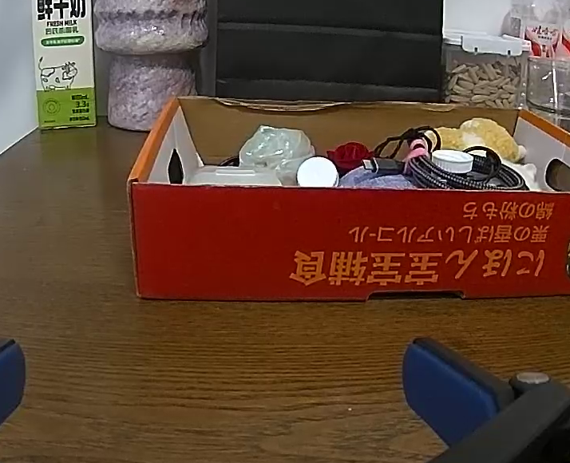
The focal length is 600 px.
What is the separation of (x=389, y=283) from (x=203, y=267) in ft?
0.35

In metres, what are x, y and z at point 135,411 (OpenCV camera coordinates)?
(-0.064, 0.080, 0.249)

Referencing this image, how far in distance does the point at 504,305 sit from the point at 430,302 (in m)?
0.05

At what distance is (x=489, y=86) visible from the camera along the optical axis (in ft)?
2.19

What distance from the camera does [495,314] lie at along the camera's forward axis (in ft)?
1.11

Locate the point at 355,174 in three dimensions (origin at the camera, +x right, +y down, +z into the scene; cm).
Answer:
(5.2, -4.1, 43.4)

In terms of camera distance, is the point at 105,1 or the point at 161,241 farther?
the point at 105,1

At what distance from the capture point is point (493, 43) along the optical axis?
0.64 m

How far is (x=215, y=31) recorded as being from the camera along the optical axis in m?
0.69

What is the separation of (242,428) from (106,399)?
0.06 m

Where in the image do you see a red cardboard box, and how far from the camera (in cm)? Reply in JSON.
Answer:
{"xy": [381, 250], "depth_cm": 32.9}

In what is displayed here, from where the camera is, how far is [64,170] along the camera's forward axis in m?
0.54

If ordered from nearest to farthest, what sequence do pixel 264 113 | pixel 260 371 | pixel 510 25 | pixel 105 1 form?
pixel 260 371 → pixel 264 113 → pixel 105 1 → pixel 510 25

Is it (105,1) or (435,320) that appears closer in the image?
(435,320)

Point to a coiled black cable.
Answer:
(476, 180)

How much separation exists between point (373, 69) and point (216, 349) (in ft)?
1.48

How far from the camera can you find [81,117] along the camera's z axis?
690 mm

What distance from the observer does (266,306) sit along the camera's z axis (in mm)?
338

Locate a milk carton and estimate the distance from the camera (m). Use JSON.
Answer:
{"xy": [63, 34], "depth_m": 0.644}

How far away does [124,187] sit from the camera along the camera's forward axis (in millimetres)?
506
